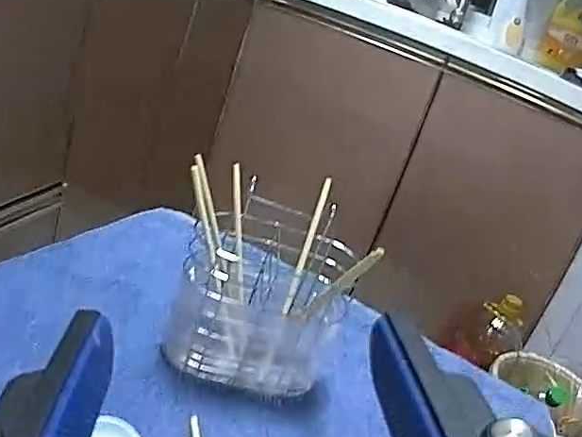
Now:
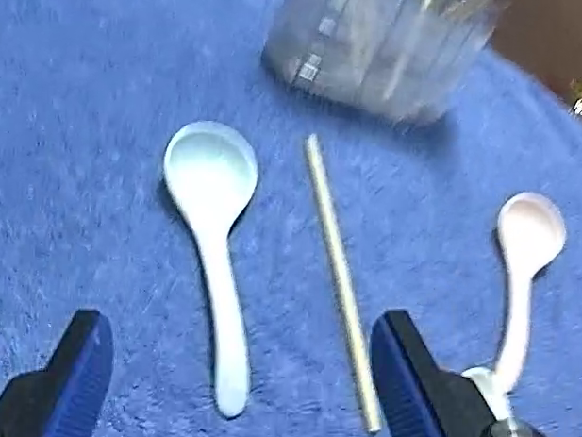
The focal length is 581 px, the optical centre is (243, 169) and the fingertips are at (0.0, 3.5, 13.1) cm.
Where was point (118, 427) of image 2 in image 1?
out of view
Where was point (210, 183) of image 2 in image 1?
out of view
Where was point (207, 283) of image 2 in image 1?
out of view
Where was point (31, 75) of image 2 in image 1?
out of view
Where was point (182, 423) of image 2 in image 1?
out of view
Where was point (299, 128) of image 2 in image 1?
[185, 411]
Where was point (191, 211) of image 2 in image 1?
out of view
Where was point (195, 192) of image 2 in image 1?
out of view
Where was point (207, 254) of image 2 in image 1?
out of view
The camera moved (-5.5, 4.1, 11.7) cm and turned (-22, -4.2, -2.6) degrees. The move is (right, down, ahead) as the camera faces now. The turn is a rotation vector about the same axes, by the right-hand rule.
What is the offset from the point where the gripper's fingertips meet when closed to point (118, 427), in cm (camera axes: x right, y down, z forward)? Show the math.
In image 1: out of view, so can't triangulate
Depth by eye ≈ 20.9 cm
Right of the camera ≈ -4.9 cm
Down from the camera ≈ 10.1 cm
From the fingertips = (right, down, depth) - fingertips = (-4.9, 10.1, 20.9) - (0.0, 3.5, 13.1) = (-4.9, 6.6, 7.8) cm
Between the fingers? no
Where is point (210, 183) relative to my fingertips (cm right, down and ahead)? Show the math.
In image 1: out of view, so can't triangulate
Depth by eye ≈ 30.1 cm
Right of the camera = (x - centre x) * depth / focal length = (210 - 243) * 30.1 / 581 = -1.7 cm
Down from the camera = (y - centre y) * depth / focal length = (183 - 169) * 30.1 / 581 = 0.7 cm
From the fingertips = (right, down, depth) - fingertips = (-1.7, 0.7, 30.1) - (0.0, 3.5, 13.1) = (-1.7, -2.8, 17.0) cm
Between the fingers? no
